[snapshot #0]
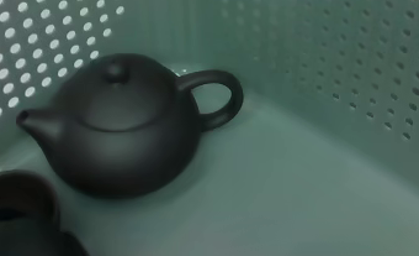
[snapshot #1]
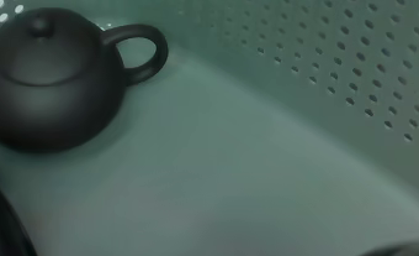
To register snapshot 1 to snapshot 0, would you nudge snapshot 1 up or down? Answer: down
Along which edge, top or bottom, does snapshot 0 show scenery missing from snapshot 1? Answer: top
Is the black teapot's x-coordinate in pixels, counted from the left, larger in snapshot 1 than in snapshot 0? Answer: no
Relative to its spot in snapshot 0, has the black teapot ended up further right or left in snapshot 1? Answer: left
